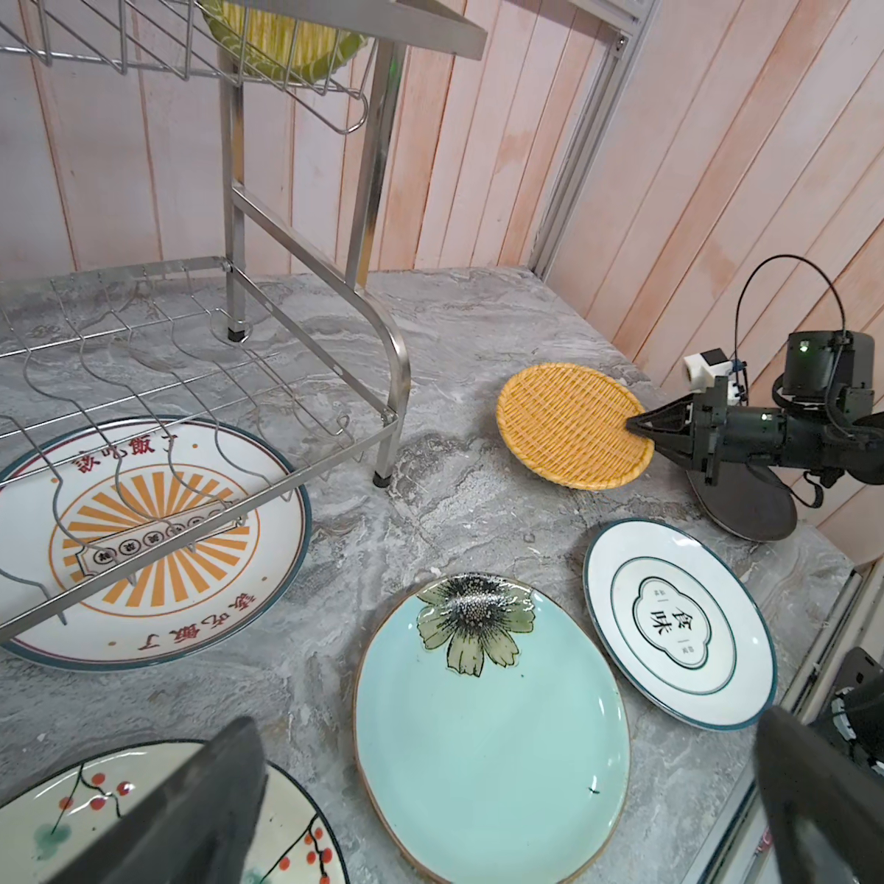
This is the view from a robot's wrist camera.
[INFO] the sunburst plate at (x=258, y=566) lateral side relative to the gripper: Left.
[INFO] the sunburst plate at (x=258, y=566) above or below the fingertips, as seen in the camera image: Above.
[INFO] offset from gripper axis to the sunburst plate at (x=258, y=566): Left 18.4 cm and down 14.7 cm.
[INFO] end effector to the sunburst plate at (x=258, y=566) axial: 22.9 cm.
